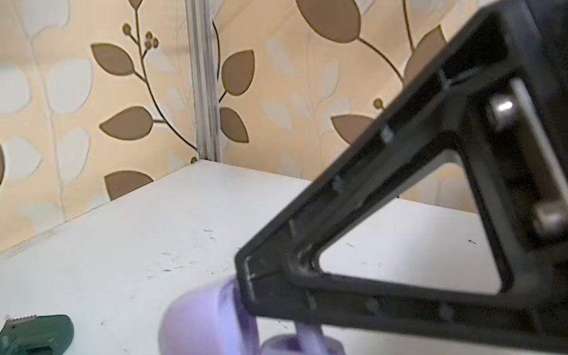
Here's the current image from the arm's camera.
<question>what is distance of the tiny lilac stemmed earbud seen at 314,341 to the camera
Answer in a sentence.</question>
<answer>The camera is 88 millimetres from the tiny lilac stemmed earbud seen at 314,341.</answer>
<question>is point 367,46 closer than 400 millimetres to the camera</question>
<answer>No.</answer>
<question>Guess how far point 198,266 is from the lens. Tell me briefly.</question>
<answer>Somewhere near 520 millimetres.</answer>
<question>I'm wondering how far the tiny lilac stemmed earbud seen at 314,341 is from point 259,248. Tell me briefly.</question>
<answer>Roughly 25 millimetres in a straight line.</answer>
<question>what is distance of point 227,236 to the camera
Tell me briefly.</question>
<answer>About 584 millimetres.</answer>
